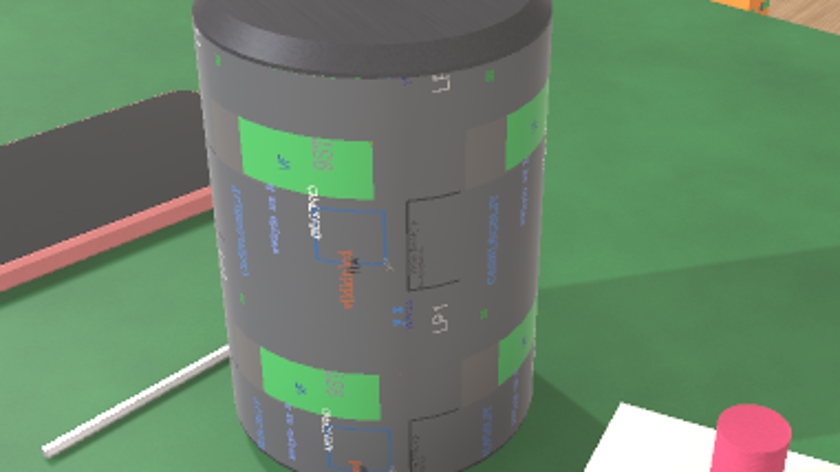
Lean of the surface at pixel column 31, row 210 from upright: 90 degrees
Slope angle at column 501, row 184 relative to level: 90 degrees
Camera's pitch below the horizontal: 32 degrees
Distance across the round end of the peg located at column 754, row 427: 1.4 cm
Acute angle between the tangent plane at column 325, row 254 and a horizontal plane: 90 degrees
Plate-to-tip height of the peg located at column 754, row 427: 2.0 cm
